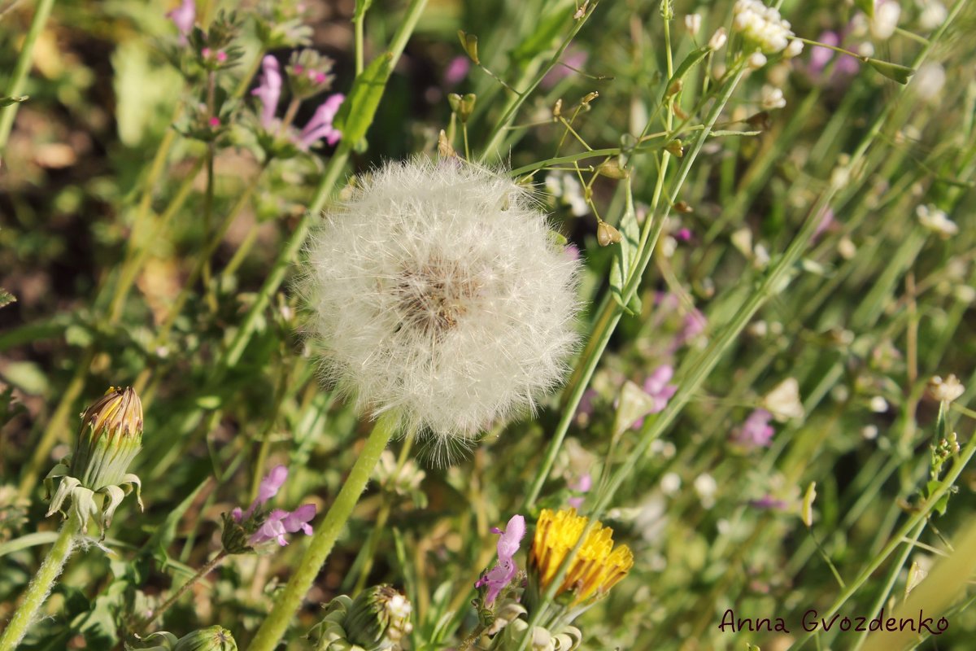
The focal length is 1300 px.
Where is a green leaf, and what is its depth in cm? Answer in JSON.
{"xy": [625, 254], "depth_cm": 21.9}
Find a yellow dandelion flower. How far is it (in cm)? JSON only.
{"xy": [586, 561], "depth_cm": 20.3}
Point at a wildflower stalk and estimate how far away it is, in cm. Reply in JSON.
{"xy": [616, 309], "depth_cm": 22.1}
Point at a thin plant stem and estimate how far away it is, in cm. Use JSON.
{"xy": [181, 591], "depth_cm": 21.7}
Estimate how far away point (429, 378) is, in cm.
21.3
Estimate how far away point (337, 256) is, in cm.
22.0
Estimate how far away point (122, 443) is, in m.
0.20
